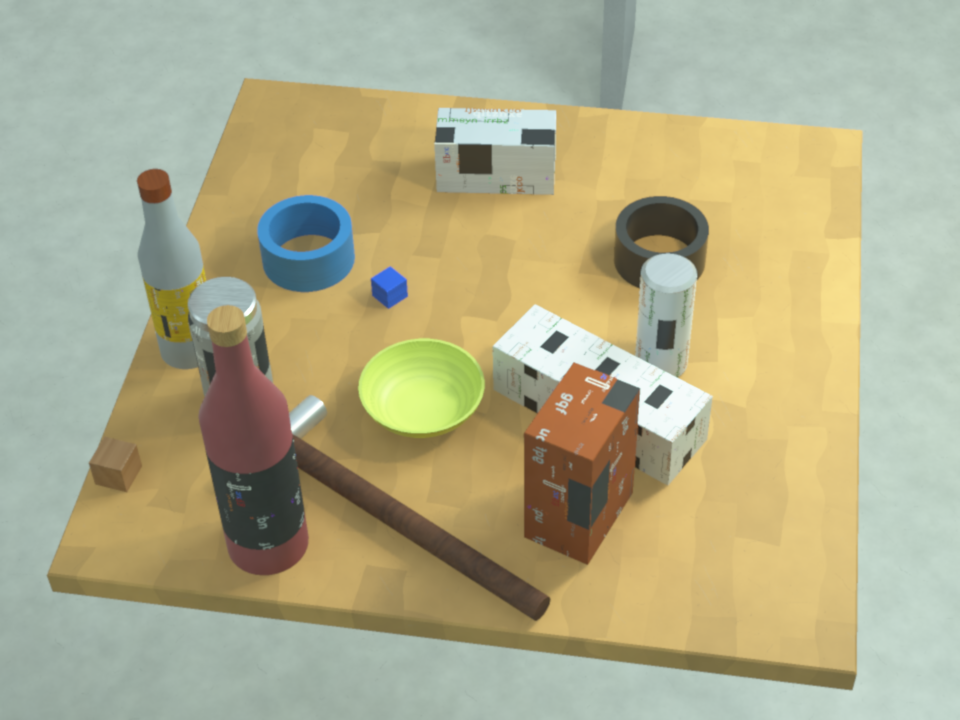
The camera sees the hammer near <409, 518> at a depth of 156 centimetres.
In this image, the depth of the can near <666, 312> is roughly 162 centimetres.
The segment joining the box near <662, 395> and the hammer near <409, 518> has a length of 27 centimetres.
